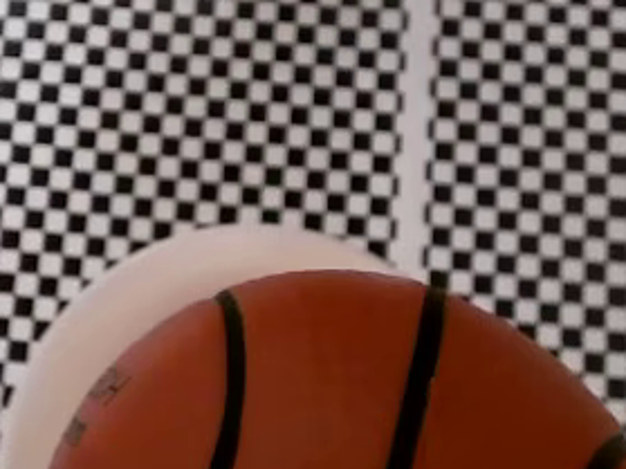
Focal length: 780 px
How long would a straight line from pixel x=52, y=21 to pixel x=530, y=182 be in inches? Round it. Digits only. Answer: 6
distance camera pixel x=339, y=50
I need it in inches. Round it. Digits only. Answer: 9
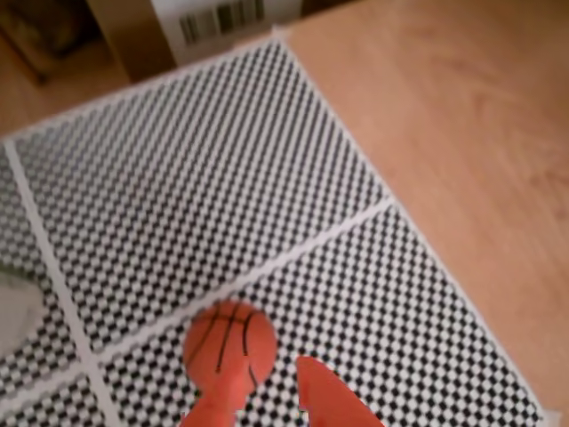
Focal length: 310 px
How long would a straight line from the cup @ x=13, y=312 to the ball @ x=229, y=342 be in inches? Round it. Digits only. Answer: 6
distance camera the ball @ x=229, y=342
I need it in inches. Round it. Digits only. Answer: 7
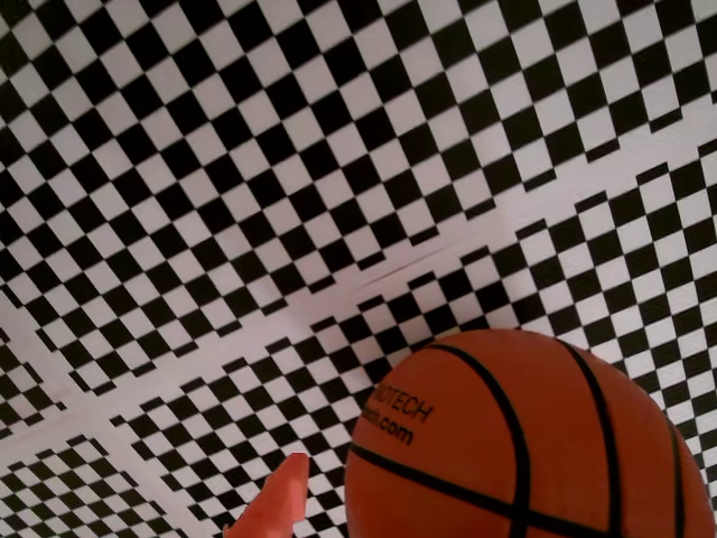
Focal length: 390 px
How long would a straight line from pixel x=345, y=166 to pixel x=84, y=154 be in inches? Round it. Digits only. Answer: 2
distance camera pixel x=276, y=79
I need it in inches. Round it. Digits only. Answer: 3
